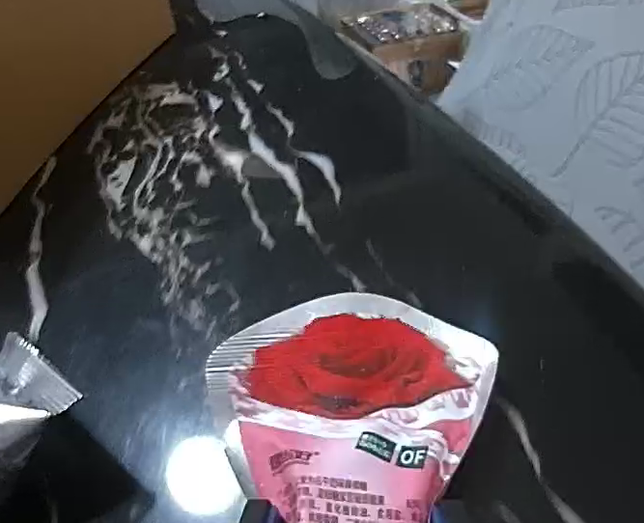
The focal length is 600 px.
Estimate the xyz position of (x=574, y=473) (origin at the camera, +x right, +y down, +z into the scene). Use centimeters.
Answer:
(6.0, 4.9, 12.5)

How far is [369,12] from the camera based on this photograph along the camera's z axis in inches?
71.05

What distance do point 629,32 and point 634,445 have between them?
0.449 m

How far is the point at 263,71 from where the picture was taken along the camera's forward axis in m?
0.314

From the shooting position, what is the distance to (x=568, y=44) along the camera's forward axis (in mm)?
504

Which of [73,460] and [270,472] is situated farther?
[73,460]

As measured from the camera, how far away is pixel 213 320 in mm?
179

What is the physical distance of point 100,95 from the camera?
319 mm

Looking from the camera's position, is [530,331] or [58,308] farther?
[58,308]

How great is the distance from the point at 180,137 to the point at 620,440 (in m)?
0.224

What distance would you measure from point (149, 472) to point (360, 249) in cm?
9.6

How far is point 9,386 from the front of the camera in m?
0.134

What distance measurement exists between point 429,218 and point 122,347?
4.31 inches

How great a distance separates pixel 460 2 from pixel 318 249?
6.973 feet

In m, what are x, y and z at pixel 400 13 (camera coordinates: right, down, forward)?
(0.233, -0.793, 1.757)

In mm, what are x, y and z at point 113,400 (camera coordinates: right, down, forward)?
(-61, 39, 162)

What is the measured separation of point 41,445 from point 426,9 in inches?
73.68

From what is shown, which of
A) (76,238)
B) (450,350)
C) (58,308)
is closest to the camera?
(450,350)

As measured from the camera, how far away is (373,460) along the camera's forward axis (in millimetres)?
113

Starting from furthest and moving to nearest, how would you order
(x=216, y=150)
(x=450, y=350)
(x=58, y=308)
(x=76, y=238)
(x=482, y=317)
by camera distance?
(x=216, y=150), (x=76, y=238), (x=58, y=308), (x=482, y=317), (x=450, y=350)

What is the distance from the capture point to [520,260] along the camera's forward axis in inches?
7.13

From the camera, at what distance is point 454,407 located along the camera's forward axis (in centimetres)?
12.9

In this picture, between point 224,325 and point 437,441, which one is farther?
point 224,325
